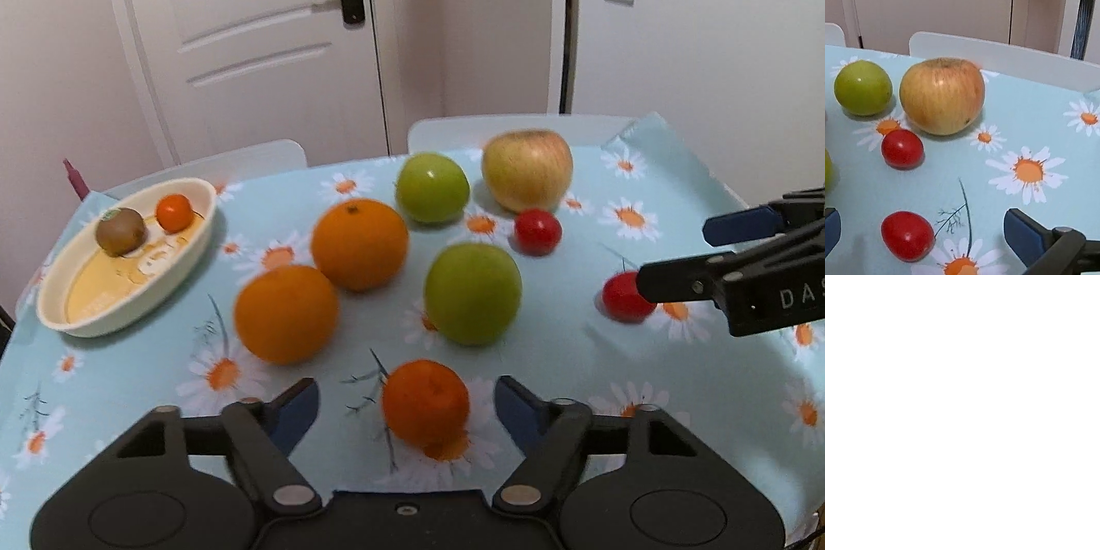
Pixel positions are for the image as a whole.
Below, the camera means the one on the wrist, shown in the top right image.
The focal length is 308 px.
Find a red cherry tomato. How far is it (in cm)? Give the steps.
Pixel: (908, 235)
Endpoints: (891, 214), (925, 256)
Apparent span = sqrt((925 - 891)^2 + (256 - 214)^2) = 54 px
Physical span ≈ 3.4 cm
Distance = focal length * physical span / apparent span = 308 * 3.4 / 54 = 19.4 cm
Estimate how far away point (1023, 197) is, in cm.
22.1
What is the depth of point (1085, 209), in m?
0.206
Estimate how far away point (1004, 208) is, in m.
0.216
